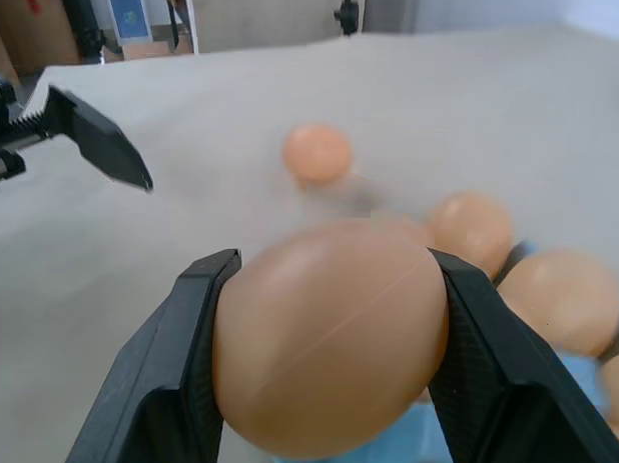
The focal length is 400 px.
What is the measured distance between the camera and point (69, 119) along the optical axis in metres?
0.193

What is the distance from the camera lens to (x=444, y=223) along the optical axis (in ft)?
0.630

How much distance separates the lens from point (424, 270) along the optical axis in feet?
0.241

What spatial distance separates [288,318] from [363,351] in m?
0.013

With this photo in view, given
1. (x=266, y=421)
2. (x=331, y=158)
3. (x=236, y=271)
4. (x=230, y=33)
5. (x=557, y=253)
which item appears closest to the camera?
(x=266, y=421)

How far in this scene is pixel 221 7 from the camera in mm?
813

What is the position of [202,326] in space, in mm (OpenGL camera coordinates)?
(-18, -16, -67)

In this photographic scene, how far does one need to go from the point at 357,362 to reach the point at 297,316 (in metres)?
0.012

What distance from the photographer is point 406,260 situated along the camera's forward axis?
74 mm

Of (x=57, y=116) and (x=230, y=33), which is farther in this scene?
(x=230, y=33)

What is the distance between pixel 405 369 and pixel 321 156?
21.1 centimetres

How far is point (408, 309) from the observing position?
6.8 cm

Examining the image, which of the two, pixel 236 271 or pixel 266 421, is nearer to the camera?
pixel 266 421

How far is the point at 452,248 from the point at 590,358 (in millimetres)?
68

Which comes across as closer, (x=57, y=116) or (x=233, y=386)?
(x=233, y=386)

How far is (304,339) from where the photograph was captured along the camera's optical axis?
6.4cm

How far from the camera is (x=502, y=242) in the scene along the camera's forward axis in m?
0.188

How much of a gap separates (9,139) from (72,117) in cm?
3.1

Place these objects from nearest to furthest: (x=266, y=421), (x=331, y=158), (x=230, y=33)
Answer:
(x=266, y=421) < (x=331, y=158) < (x=230, y=33)

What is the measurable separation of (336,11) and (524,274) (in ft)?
2.586

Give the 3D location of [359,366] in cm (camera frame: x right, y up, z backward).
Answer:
(0.8, -2.2, -6.4)

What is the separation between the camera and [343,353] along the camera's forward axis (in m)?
0.064

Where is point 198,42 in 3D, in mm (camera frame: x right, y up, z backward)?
(-241, 412, -848)
